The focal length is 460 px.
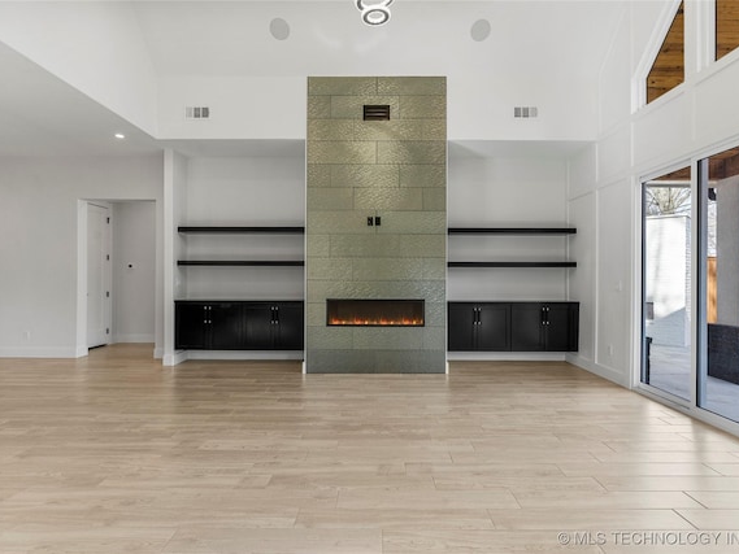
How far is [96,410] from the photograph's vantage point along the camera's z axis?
416cm

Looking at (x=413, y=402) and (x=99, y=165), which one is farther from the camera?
(x=99, y=165)

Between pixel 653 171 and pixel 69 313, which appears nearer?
pixel 653 171

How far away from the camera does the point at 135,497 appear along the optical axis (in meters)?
2.52

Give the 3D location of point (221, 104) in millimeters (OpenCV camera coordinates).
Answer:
(-1879, -2197, 5921)

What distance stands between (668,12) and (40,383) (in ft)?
25.0

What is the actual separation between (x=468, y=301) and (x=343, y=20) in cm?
384

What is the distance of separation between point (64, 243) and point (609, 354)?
772 centimetres

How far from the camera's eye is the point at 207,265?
21.8 ft

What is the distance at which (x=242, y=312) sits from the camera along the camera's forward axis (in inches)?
253

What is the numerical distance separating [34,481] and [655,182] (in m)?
5.67

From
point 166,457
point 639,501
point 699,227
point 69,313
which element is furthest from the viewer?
point 69,313

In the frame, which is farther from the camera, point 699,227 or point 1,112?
point 1,112

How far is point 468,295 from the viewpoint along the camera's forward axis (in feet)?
22.5

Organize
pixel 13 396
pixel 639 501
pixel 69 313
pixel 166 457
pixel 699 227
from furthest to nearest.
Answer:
pixel 69 313, pixel 13 396, pixel 699 227, pixel 166 457, pixel 639 501

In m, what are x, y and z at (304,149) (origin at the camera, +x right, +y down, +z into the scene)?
(-0.89, -1.74, 6.35)

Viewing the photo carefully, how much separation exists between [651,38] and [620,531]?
4.77m

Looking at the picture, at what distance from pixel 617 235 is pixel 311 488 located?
4520 millimetres

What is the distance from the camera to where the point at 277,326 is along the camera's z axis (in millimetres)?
6427

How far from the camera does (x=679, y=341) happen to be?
168 inches

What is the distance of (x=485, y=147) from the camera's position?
621cm

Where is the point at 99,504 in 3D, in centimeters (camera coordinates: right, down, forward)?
(-142, 119, 246)

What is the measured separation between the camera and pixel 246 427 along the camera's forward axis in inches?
145
